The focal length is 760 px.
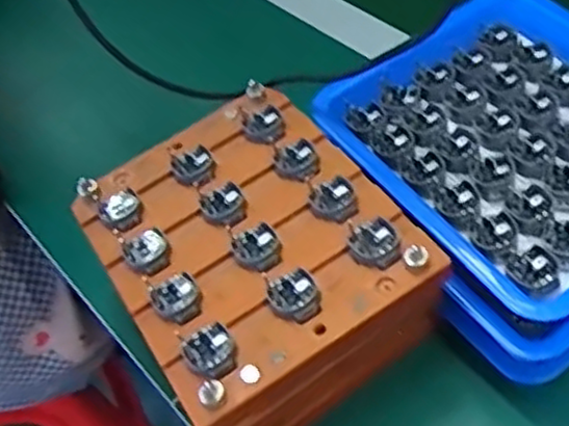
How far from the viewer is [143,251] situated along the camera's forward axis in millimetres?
426

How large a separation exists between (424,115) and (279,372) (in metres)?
0.199

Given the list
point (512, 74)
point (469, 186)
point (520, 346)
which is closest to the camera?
point (520, 346)

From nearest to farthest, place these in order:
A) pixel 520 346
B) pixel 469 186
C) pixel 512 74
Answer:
1. pixel 520 346
2. pixel 469 186
3. pixel 512 74

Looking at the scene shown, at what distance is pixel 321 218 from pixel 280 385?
96 millimetres

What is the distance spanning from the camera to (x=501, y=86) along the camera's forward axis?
1.531ft

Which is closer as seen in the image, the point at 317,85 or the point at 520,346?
the point at 520,346

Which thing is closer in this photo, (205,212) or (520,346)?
(520,346)

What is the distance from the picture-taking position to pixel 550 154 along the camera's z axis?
0.429m

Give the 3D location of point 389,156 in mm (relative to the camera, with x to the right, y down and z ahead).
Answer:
(63, -34, 454)

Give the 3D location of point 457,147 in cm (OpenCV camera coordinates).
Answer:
(10.3, -3.9, 44.7)

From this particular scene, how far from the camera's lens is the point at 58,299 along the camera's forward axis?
0.794 meters

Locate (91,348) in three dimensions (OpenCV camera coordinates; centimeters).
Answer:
(-21.3, 15.0, 84.6)

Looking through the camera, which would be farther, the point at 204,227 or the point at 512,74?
the point at 512,74

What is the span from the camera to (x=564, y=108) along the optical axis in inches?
17.59

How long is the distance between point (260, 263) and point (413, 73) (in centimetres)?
17.3

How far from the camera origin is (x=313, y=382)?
1.315 feet

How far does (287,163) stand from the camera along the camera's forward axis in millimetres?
441

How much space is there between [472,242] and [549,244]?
40 mm

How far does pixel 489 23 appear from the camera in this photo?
502mm

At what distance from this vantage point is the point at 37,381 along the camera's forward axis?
83.8cm

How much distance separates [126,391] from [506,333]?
822 millimetres

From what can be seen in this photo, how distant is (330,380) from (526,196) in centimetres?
14.9
